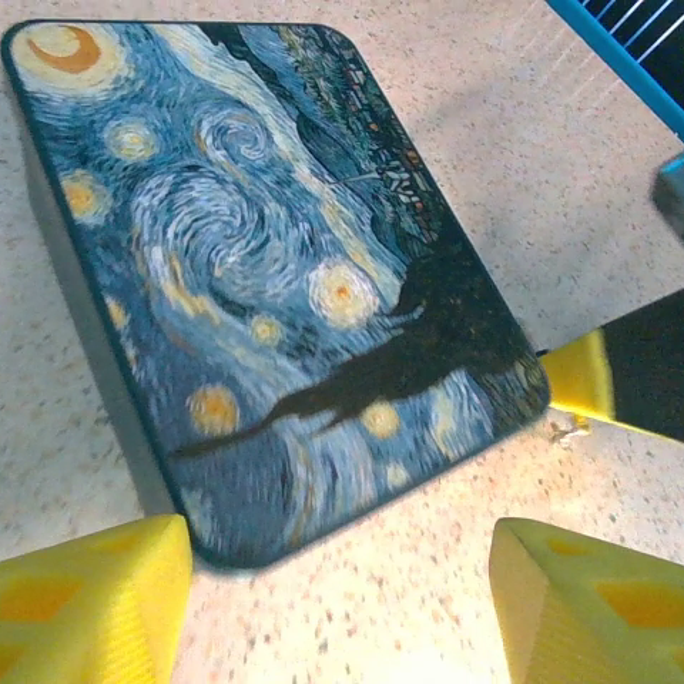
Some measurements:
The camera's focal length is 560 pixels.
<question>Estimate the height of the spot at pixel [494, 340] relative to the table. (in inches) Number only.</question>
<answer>2.9</answer>
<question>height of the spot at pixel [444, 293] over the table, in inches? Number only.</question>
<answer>2.9</answer>
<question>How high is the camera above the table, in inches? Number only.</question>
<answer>8.3</answer>
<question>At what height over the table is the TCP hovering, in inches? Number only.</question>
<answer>4.7</answer>
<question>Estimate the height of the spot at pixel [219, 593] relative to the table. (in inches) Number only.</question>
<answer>0.0</answer>
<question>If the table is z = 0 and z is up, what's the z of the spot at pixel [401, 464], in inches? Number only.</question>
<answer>2.9</answer>
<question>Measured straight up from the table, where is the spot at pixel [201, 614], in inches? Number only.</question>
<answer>0.0</answer>
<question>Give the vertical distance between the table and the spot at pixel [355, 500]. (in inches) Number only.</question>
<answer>2.9</answer>
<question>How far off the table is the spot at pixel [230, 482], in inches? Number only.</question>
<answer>2.9</answer>
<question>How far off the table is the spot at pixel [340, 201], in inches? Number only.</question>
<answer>2.9</answer>
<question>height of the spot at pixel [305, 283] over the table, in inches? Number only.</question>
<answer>2.9</answer>
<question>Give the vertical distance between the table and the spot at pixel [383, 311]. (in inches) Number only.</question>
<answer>2.9</answer>
